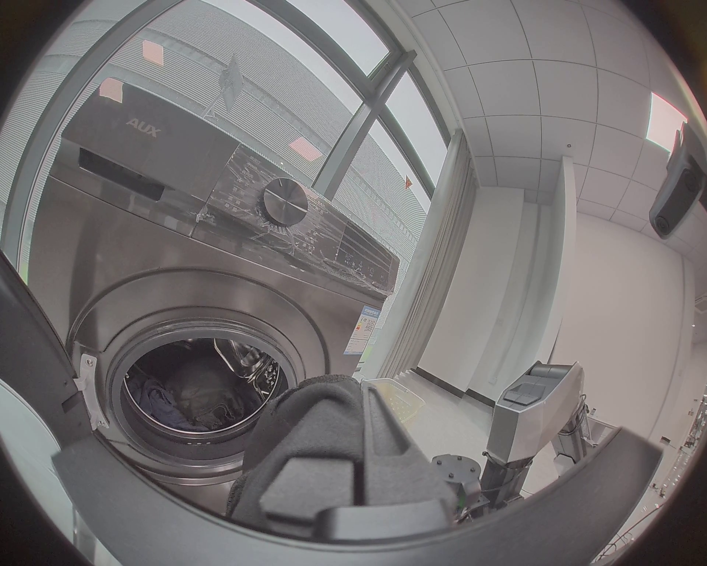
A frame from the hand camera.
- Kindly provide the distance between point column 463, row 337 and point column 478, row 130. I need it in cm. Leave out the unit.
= 245.4
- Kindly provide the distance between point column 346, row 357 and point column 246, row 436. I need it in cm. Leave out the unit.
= 29.0
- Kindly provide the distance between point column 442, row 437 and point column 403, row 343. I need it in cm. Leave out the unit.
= 88.1
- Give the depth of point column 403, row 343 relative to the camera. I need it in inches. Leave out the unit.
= 68.8
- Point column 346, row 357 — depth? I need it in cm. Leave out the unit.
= 38.4
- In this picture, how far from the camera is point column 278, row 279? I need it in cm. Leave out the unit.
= 24.3
